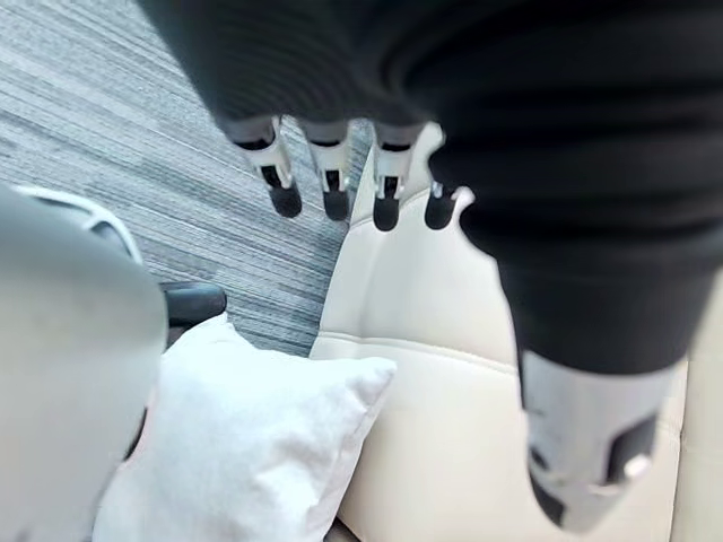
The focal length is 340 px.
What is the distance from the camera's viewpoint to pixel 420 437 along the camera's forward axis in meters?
0.307

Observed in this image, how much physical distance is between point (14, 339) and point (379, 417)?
264 mm

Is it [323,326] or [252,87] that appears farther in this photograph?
[323,326]

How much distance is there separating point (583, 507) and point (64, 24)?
807 millimetres

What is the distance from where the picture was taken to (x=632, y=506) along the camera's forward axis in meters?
0.435

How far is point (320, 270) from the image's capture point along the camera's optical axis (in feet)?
2.190

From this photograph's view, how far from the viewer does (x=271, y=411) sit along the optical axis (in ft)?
0.937

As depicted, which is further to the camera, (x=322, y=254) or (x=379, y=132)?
(x=322, y=254)

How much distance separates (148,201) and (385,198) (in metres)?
0.516

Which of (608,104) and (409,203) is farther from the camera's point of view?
(409,203)

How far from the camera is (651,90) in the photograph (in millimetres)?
46

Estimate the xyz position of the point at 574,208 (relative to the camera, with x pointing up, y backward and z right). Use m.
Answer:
(0.010, -0.047, 0.028)

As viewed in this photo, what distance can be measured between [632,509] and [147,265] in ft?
2.500

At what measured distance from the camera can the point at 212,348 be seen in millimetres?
462

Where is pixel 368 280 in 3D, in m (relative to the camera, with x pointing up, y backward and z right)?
(0.002, -0.454, -0.002)

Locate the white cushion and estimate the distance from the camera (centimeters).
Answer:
(250,442), 27.6 centimeters

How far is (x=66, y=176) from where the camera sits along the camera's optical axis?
49.4 cm

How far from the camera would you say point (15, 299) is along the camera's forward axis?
142 mm
